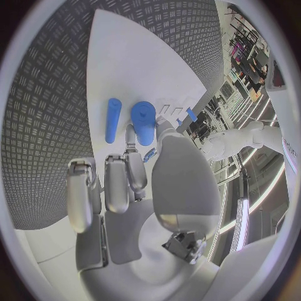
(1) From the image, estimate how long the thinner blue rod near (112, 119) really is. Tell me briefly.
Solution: 5.0 cm.
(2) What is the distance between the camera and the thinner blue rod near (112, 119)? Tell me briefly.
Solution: Roughly 8.4 cm from the viewpoint.
